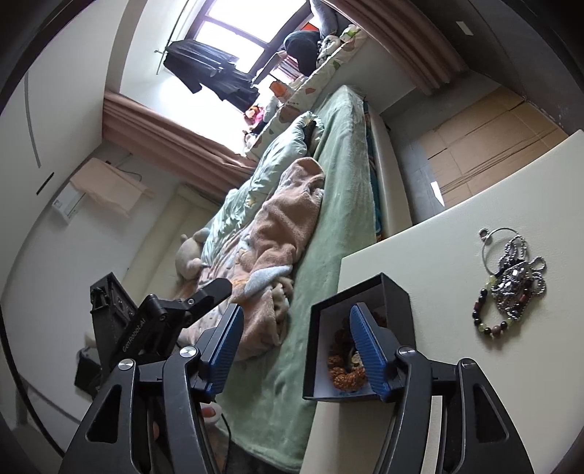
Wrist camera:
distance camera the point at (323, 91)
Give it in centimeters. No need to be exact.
around 128 centimeters
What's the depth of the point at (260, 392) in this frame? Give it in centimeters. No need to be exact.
around 35 centimeters
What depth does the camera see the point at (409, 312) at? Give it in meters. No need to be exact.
around 0.20 meters
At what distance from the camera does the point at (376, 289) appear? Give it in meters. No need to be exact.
around 0.22 meters
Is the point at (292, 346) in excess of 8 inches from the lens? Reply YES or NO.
YES
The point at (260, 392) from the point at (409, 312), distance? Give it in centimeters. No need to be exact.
around 30 centimeters
